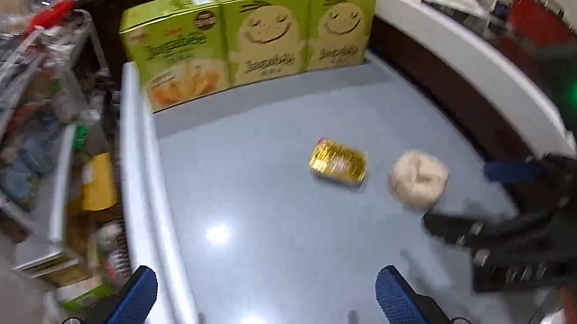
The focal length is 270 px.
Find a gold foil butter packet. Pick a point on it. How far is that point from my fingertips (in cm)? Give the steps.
Where the fingertips would meet: pixel (264, 267), depth: about 13.1 cm
Gold foil butter packet: pixel (338, 162), depth: about 22.9 cm
Forward = object depth - fingertip depth = 22.9 - 13.1 = 9.8 cm
Right of the fingertips: about 6.5 cm
Down from the fingertips: about -6.7 cm
Total distance = sqrt(forward^2 + right^2 + down^2) = sqrt(9.8^2 + 6.5^2 + (-6.7)^2) = 13.5 cm
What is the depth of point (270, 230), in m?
0.214
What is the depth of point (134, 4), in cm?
86.8
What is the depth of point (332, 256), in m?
0.200
